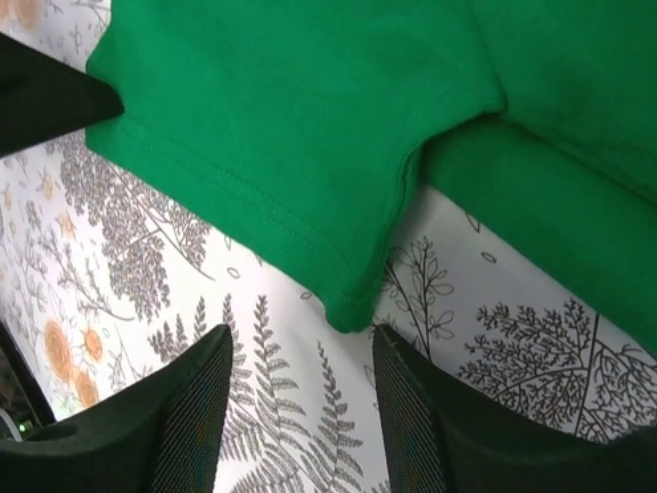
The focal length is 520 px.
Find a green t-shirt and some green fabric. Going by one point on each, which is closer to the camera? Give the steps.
Green t-shirt: pixel (287, 77), depth ≈ 15.2 cm
Green fabric: pixel (647, 270), depth ≈ 9.9 cm
Compare the depths: 9.9 < 15.2
Answer: green fabric
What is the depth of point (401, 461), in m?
0.108
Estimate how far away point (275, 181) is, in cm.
16.7
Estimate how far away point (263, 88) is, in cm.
16.1
